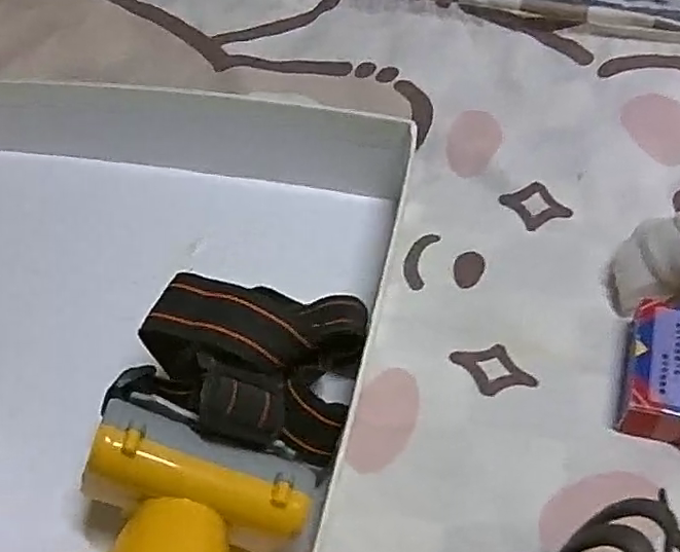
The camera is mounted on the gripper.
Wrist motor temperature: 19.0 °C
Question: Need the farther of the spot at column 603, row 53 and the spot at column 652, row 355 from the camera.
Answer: The spot at column 603, row 53 is the more distant one.

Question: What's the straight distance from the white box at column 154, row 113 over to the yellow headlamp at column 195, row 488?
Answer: approx 8.9 inches

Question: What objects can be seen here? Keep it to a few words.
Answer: Headlamp with strap, white box, small red and blue box, whitish object, dark curved object

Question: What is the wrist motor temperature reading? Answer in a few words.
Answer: 19.0 °C

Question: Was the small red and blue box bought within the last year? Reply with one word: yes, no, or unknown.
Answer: Unknown

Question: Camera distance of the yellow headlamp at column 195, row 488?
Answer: Somewhere near 9.2 inches.

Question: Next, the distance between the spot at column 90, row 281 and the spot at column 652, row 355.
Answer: Approximately 10.2 inches.

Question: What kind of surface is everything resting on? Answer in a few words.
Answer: A pale cloth-like surface with pink and brown designs

